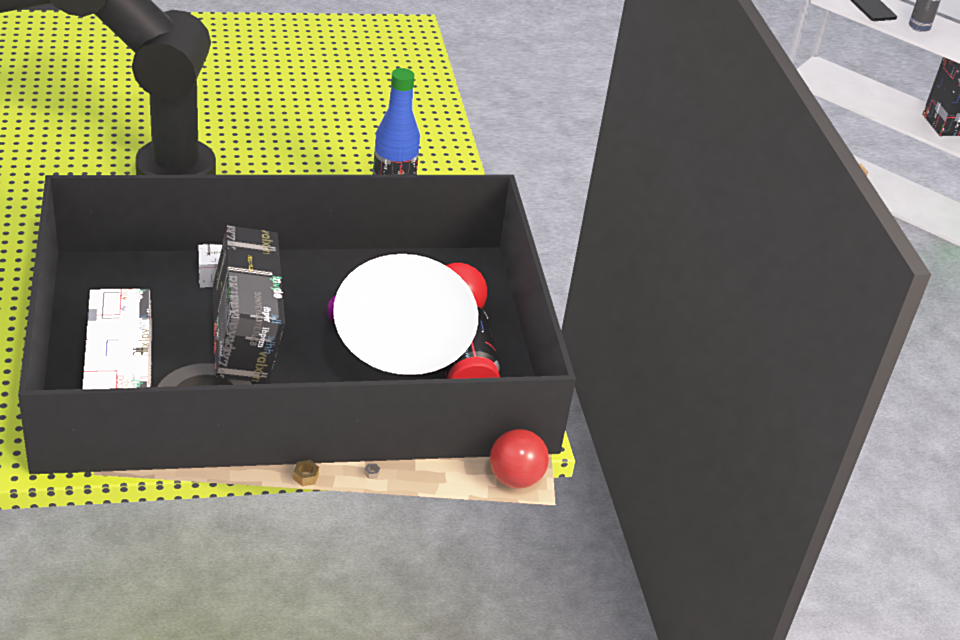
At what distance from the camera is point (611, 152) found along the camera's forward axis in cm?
262.2

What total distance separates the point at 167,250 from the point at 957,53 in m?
2.108

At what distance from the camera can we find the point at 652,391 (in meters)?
2.437

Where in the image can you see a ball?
(519, 458)

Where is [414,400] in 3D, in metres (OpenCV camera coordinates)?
(-0.073, 0.089, 1.577)

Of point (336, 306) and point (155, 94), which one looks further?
point (155, 94)

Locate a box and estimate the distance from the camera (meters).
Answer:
[118, 339], 1.634 meters

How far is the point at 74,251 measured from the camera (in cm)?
185.4

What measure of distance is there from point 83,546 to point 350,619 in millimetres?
486

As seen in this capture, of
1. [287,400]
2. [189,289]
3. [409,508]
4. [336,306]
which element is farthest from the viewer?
[409,508]

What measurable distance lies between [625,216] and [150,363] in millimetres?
1109

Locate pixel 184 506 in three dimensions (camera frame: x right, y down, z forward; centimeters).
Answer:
(-53.3, 33.6, 256.5)

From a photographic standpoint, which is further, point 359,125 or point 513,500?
point 359,125

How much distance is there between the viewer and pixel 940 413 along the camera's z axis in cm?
298.4

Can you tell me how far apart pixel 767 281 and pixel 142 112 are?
95.1 centimetres

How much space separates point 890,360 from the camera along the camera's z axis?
1.637 m

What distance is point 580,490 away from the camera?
2702 millimetres

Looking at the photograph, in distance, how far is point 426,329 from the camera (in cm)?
172.3

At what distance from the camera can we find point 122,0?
5.942 feet
